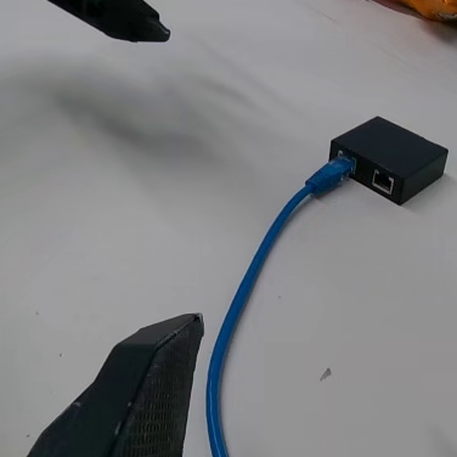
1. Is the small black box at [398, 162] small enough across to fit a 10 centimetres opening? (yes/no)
Yes.
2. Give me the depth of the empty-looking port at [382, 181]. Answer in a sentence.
Relative to the camera, the empty-looking port at [382, 181] sits at a depth of 26.6 centimetres.
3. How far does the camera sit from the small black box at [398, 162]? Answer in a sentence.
Seen from the camera, the small black box at [398, 162] lies at a depth of 26.4 centimetres.
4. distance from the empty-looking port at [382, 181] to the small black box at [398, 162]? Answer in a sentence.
The distance of the empty-looking port at [382, 181] from the small black box at [398, 162] is about 1.4 centimetres.
